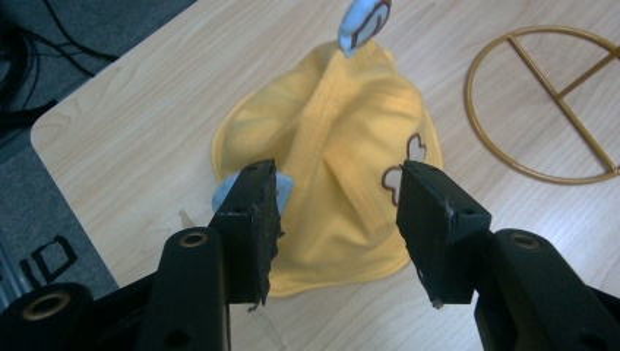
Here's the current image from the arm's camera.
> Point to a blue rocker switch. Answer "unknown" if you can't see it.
unknown
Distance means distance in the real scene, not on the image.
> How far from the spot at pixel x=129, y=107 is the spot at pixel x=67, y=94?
about 1.037 meters
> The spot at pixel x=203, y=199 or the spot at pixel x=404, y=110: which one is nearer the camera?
the spot at pixel x=404, y=110
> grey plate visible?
nope
